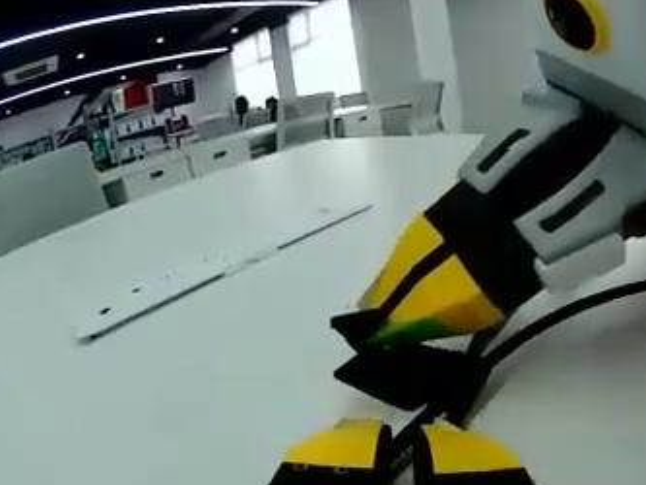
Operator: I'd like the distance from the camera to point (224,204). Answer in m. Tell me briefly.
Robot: Approximately 0.55 meters.
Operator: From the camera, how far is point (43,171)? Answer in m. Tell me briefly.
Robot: Point (43,171) sits about 0.79 meters away.
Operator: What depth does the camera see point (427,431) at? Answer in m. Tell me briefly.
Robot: The depth is 0.10 meters.
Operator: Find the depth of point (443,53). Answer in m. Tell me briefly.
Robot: The depth is 4.01 meters.
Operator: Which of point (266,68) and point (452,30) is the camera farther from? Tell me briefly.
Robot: Point (266,68), it's more distant.
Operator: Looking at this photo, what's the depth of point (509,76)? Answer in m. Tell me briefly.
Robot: Looks like 4.45 meters.
